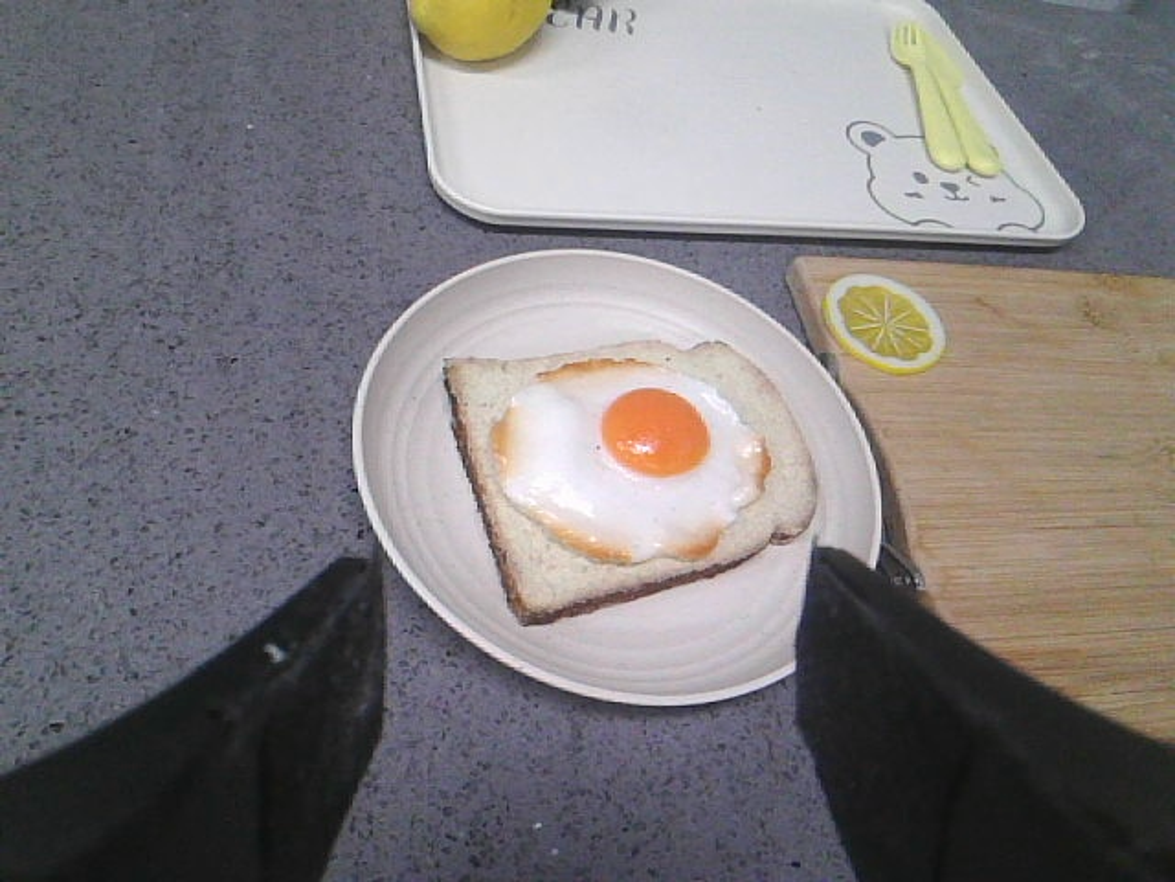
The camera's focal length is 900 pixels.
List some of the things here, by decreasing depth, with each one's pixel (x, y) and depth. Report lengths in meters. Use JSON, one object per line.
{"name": "yellow knife", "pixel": [981, 157], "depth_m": 0.550}
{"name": "white tray", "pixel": [726, 116], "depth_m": 0.528}
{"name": "lemon slice", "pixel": [882, 322], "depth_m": 0.420}
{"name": "wooden cutting board", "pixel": [1030, 473], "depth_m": 0.386}
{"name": "fried egg", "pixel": [625, 462], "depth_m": 0.327}
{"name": "white plate", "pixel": [731, 634], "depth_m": 0.318}
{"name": "bread slice", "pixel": [544, 581], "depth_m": 0.300}

